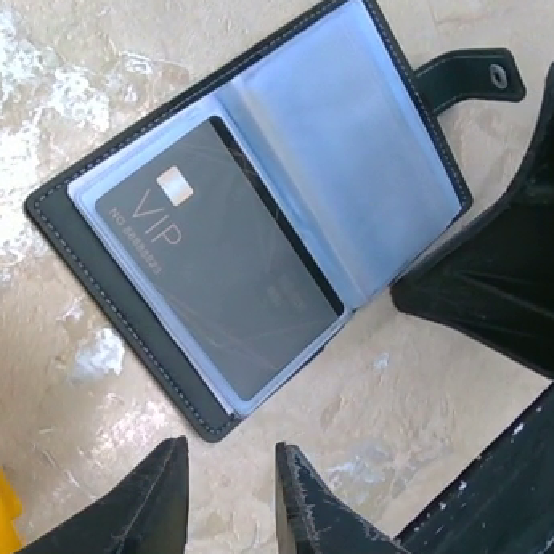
What's your best estimate of how long the dark card is? -> 8.4 centimeters.
Now find how far the dark card at pixel (198,219) is from the card holder at pixel (230,227). -> 1.2 centimeters.
